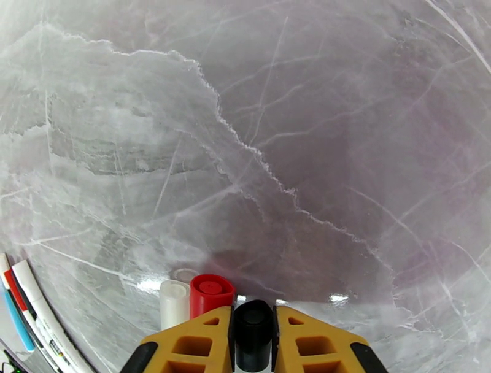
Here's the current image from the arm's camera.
<question>To wedge a folded napkin into the gap between the black pen cap at pixel (253, 323) and the white cap at pixel (173, 302), which side of the black pen cap at pixel (253, 323) should it go against, from the camera's view: right or left?
a. left
b. right</question>
<answer>a</answer>
<question>After rotating the frame by 180°, which direction from the white cap at pixel (173, 302), left or right, would you look to find the black pen cap at pixel (253, 323)?
a. right
b. left</question>
<answer>b</answer>
